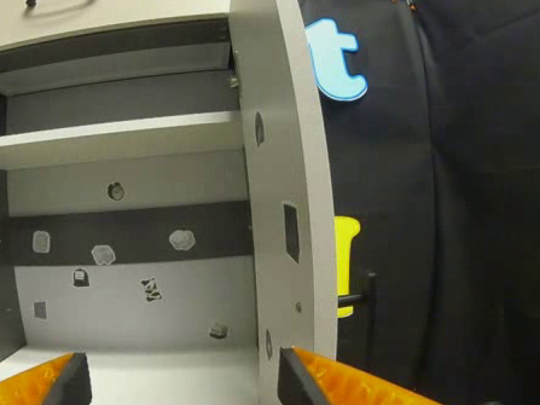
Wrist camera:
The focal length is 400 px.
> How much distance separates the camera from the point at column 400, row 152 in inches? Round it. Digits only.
43
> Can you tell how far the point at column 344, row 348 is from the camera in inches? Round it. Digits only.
42
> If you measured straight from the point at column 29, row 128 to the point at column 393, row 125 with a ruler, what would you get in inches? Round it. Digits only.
38
